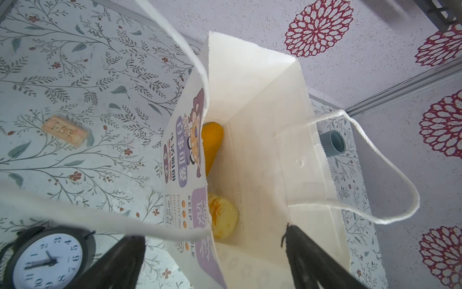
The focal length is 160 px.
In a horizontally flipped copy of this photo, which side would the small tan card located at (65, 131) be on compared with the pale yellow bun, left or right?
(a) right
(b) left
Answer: a
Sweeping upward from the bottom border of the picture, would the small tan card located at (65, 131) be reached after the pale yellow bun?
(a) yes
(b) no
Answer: a
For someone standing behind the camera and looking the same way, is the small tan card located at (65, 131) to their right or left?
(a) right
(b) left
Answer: b
